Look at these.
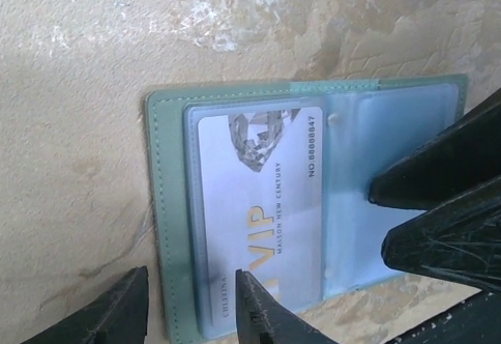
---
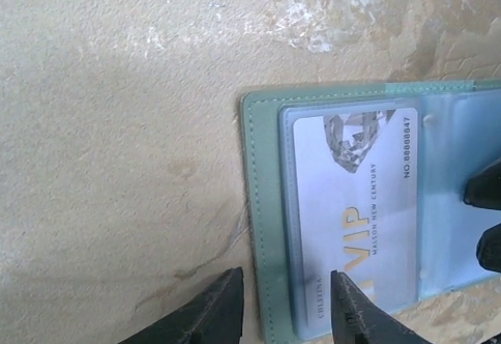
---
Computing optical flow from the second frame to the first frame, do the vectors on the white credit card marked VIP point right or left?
left
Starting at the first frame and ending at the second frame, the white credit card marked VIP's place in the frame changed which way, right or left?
right
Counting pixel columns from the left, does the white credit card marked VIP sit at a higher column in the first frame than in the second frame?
no
